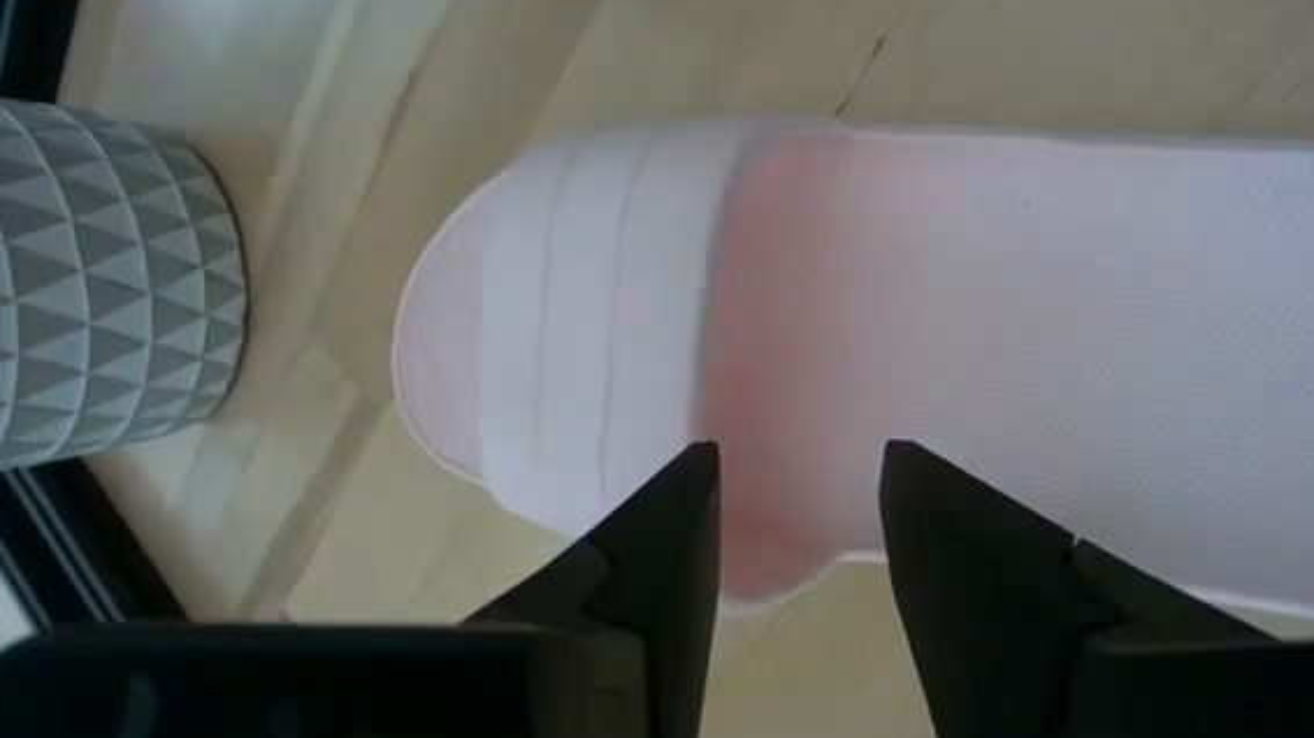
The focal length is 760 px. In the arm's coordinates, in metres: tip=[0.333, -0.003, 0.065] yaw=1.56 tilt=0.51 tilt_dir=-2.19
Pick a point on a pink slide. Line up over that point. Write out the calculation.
Pink slide: at (1136, 319)
Where the gripper would land: (861, 423)
Error right in the image ~ 0.049 m
Error up in the image ~ 0.022 m
Image right, in the arm's axes = (cos(yaw), sin(yaw)) = (cos(1.56), sin(1.56)) = (0.011, 1.000)
Image up, in the arm's axes = (-sin(yaw), cos(yaw)) = (-1.000, 0.011)
Move = error right * image right + error up * image up = 0.049 * (0.011, 1.000) + 0.022 * (-1.000, 0.011) = (-0.021, 0.049) m
Target = tip + move = (0.333, -0.003) + (-0.021, 0.049) = (0.312, 0.046) m
Distance to move = sqrt((-0.021)**2 + 0.049**2) = 0.053 m
Lined up to begin with (within 0.02 m)? 0.053 >= 0.02, so no
